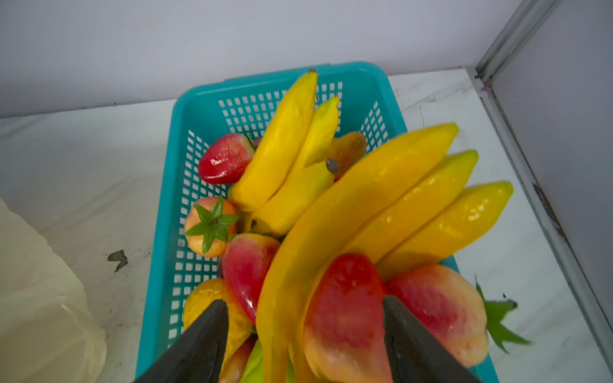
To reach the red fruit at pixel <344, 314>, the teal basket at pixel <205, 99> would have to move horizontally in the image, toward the right.
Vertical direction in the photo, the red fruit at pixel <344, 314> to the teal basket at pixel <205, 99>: up.
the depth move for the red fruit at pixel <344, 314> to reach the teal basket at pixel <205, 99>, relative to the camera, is farther
